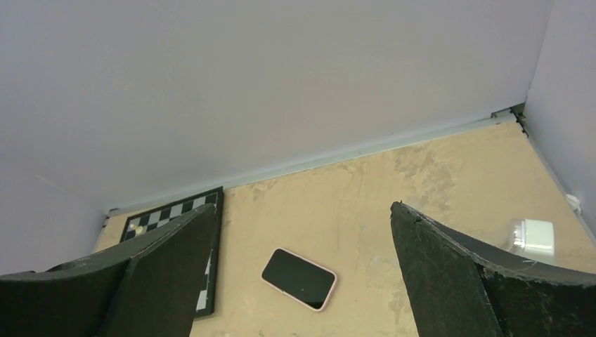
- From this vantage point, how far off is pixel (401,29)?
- roughly 50.3 cm
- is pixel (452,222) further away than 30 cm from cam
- yes
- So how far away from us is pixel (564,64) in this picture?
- roughly 47.2 cm
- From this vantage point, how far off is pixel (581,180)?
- roughly 48.2 cm
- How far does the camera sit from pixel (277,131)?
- roughly 68.9 cm
